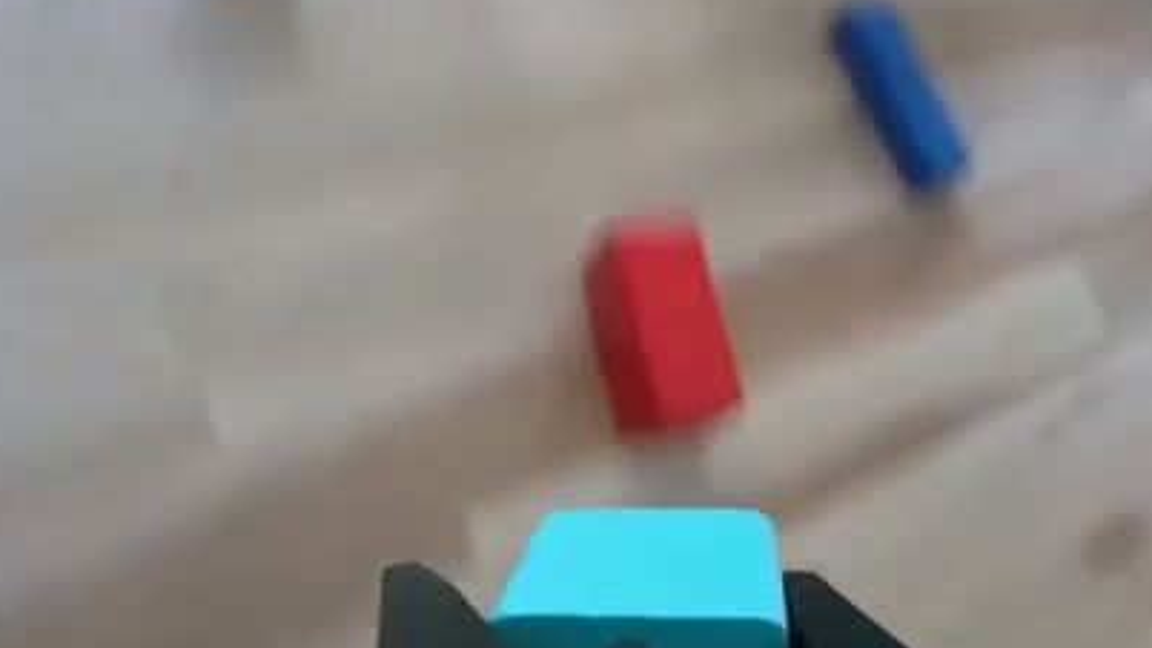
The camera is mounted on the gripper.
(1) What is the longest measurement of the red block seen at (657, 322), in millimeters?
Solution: Around 64 millimeters long.
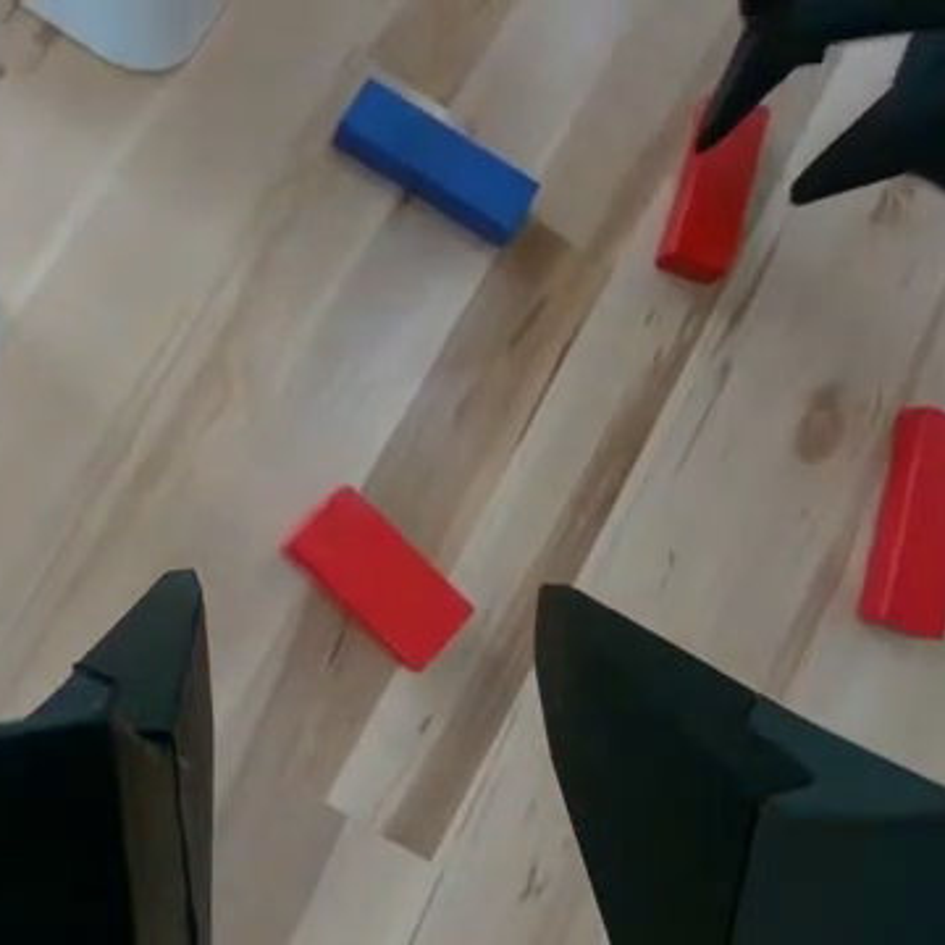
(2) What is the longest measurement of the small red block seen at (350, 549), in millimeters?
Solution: Around 61 millimeters long.
